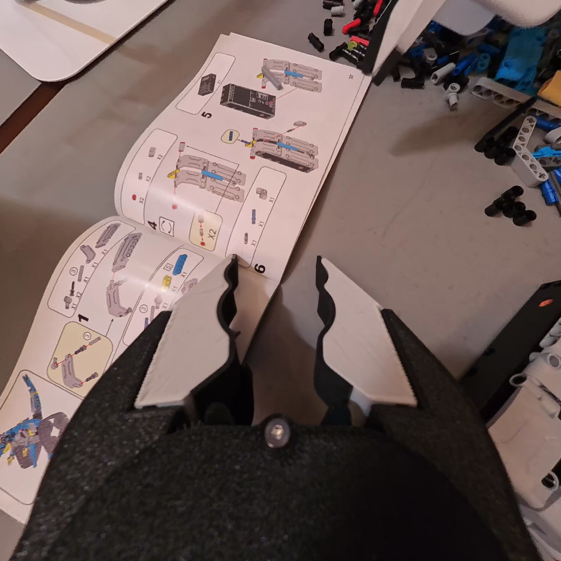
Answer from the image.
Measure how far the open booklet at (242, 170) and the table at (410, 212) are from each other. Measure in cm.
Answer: 12
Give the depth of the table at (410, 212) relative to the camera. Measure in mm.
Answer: 161
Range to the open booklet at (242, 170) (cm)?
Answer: 16
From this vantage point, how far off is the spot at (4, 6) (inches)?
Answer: 9
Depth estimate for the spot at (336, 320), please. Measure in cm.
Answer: 9
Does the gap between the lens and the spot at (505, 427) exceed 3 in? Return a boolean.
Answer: True
